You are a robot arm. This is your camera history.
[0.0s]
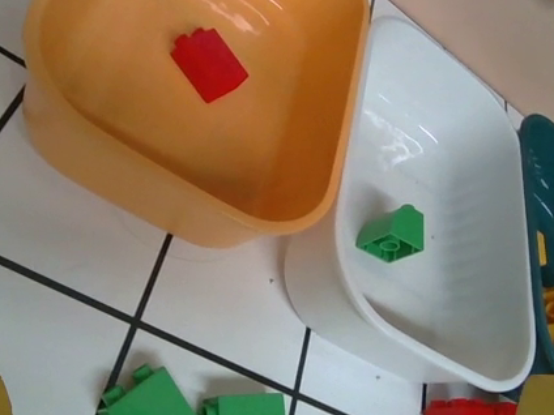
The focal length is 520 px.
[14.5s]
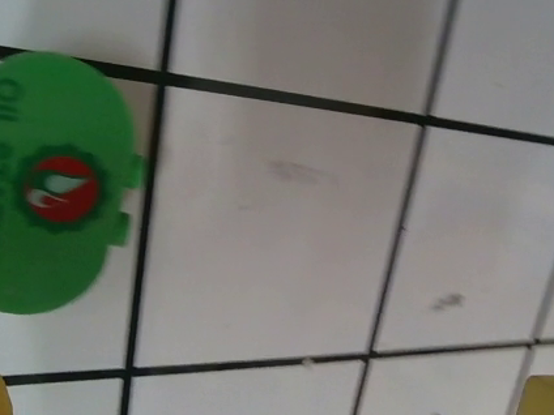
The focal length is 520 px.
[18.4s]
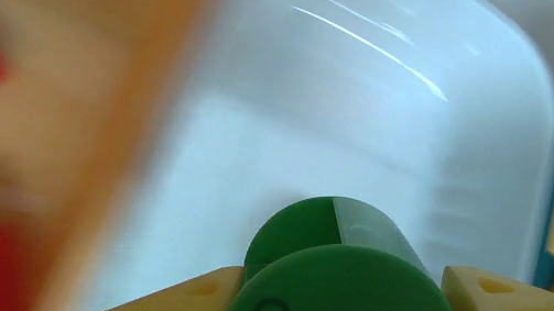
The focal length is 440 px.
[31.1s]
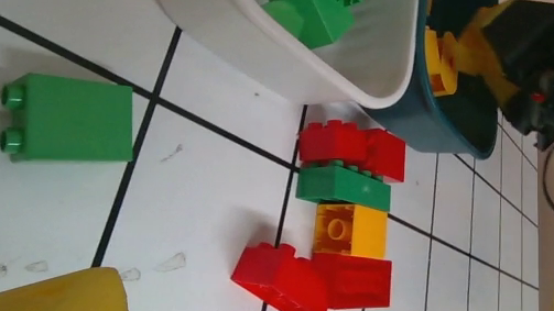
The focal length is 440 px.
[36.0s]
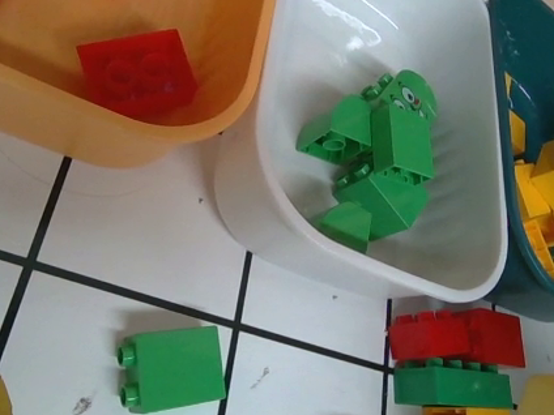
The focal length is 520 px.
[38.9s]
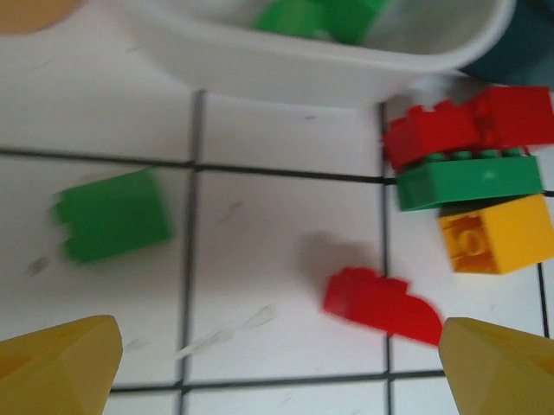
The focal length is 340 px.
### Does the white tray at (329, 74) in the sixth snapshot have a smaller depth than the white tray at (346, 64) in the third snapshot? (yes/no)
Yes.

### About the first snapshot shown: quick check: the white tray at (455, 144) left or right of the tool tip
right

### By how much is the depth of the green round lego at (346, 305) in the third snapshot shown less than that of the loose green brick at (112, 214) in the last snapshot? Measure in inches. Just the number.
3.2

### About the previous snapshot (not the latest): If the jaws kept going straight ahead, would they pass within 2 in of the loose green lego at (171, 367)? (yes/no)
No.

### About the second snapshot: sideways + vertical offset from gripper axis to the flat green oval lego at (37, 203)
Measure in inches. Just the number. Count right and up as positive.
-2.1, +0.8

